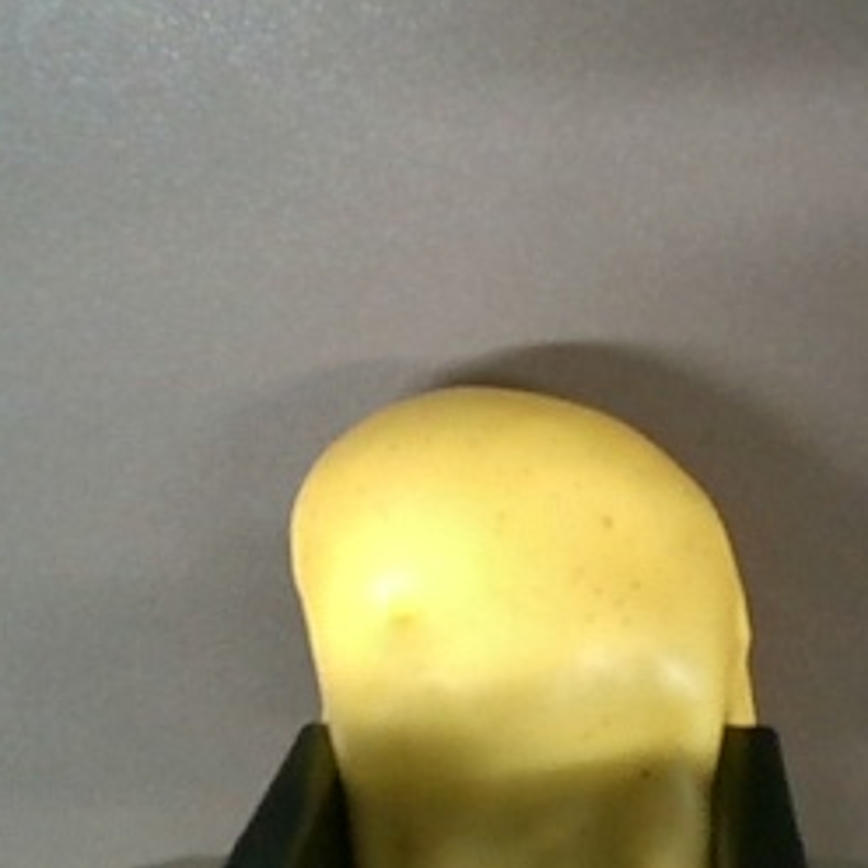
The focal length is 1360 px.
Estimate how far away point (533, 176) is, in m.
0.160
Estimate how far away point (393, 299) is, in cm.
16.5
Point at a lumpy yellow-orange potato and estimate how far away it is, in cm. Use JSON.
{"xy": [516, 733], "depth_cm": 14.0}
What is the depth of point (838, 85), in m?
0.154
